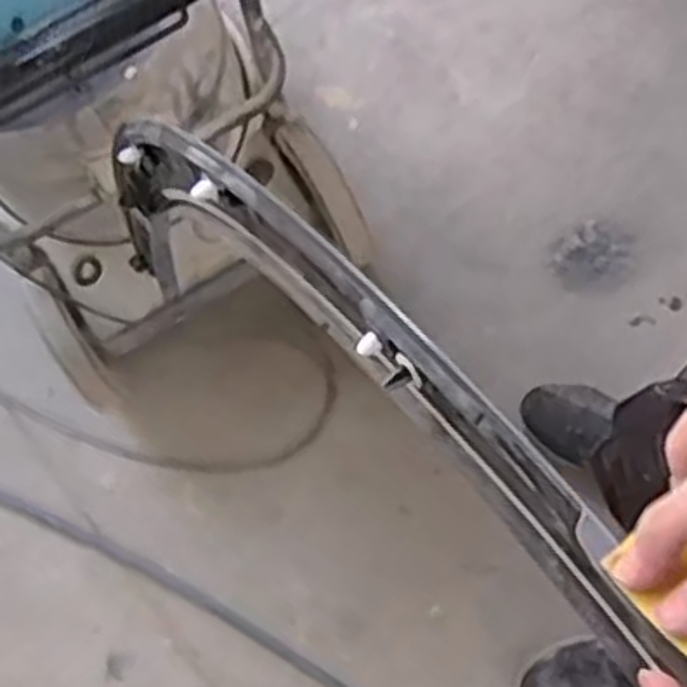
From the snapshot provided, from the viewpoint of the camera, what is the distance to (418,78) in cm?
147.4

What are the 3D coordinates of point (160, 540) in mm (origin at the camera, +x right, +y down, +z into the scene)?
(-233, 252, 1356)

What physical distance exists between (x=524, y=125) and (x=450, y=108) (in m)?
0.100

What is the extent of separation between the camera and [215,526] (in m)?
1.319

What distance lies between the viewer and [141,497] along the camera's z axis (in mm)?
1372

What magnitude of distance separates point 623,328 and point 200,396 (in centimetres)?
55.3

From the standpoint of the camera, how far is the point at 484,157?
142.8 cm

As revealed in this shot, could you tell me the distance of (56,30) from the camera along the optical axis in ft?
2.161

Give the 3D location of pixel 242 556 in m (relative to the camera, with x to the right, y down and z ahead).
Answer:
(-0.126, 0.264, 1.317)

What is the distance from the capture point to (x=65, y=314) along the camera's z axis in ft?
4.128

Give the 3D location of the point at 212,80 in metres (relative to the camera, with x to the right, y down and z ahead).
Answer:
(-0.138, -0.275, 1.149)

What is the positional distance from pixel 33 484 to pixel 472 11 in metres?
0.869

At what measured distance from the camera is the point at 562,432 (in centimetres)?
130.4

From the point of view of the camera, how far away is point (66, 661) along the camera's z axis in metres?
1.285

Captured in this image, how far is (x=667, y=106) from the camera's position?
146.9cm
